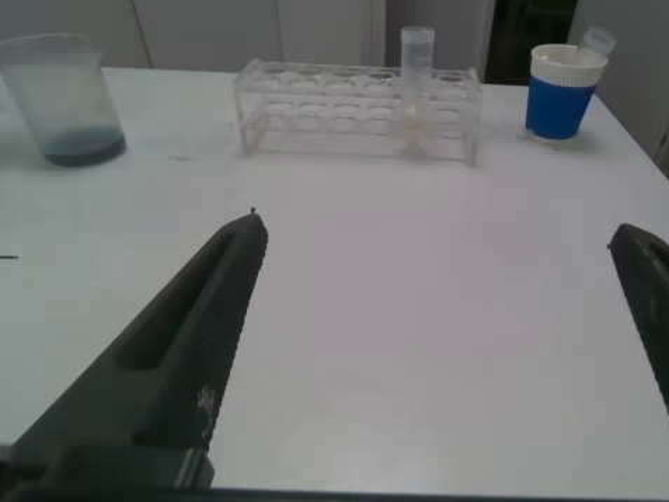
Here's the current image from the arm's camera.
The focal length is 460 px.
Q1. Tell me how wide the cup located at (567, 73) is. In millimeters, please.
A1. 65 millimeters.

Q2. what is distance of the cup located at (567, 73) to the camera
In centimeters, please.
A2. 45.4 centimeters.

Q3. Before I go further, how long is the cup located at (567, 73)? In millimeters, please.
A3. 104 millimeters.

